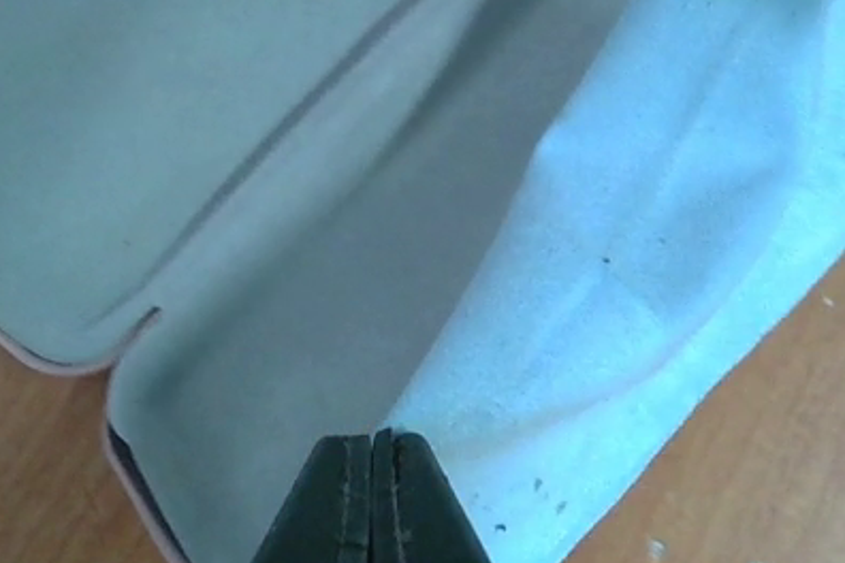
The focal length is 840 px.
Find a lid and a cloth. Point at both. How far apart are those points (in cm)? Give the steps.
Lid: at (37, 154), depth ≈ 16.8 cm
Cloth: at (758, 101), depth ≈ 12.7 cm
Offset across the image ≈ 12.6 cm
Depth offset = 16.8 − 12.7 = 4.1 cm
Distance = √(offset across the image² + depth offset²) = √(12.6² + 4.1²) = 13.3 cm
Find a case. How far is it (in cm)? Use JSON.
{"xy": [208, 150], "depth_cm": 17.9}
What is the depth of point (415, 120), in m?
0.176
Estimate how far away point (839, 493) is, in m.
0.158
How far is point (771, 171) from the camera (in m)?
0.126
